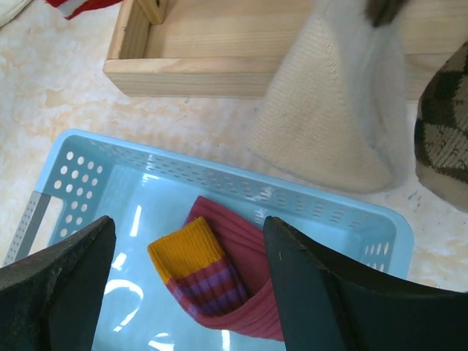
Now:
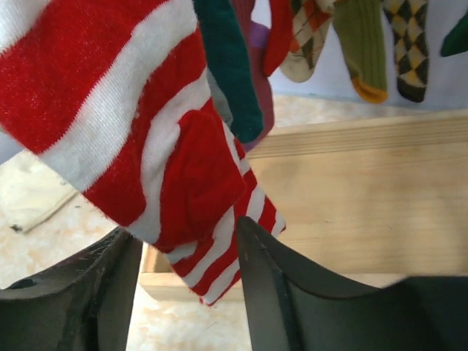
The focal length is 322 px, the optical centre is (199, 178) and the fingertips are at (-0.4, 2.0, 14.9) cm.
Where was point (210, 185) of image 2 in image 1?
out of view
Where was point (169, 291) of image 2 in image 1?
[136, 81]
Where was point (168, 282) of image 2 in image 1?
[132, 69]
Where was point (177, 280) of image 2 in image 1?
[141, 67]
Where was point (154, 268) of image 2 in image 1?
[118, 54]
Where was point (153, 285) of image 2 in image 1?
[117, 72]
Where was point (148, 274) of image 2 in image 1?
[112, 61]
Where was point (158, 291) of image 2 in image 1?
[125, 82]
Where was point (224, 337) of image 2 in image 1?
[192, 129]
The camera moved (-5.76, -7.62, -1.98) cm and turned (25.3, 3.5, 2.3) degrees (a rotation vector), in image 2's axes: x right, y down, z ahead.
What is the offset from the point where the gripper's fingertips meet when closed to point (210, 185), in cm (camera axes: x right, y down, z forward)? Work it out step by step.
In image 1: out of view, so can't triangulate
Depth ≈ 12.9 cm
Right of the camera = (x - centre x) * depth / focal length = (210 - 199) * 12.9 / 322 = 0.4 cm
Down from the camera = (y - centre y) * depth / focal length = (185 - 178) * 12.9 / 322 = 0.3 cm
From the fingertips = (right, down, depth) - fingertips = (0.4, 0.3, 12.9) - (-0.4, 2.0, 14.9) = (0.8, -1.7, -2.0) cm
Is that point where the fingertips would close? no
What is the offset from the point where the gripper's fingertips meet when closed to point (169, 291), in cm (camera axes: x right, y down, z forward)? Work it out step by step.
In image 1: (136, 81)
Lens distortion: small
Corrected for the turn = (136, 81) rotated by (-25.3, -3.5, -2.3) degrees = (116, 229)
Shift in y = 229 - 291 = -62 px
Pixels from centre = 229 - 178 = 51 px
Depth = (focal length * move down - pixels from centre * move ahead) / shift = (322 * (-7.62) - 51 * (-1.98)) / (-62) = (-2453.64 - (-100.98)) / (-62) = -2352.66 / (-62) = 37.9 cm
Right of the camera = (x - centre x) * depth / focal length = (169 - 199) * 37.9 / 322 = -3.5 cm
Down from the camera = (y - centre y) * depth / focal length = (291 - 178) * 37.9 / 322 = 13.3 cm
From the fingertips = (right, down, depth) - fingertips = (-3.5, 13.3, 37.9) - (-0.4, 2.0, 14.9) = (-3.1, 11.3, 23.0) cm
Is that point where the fingertips would close? no
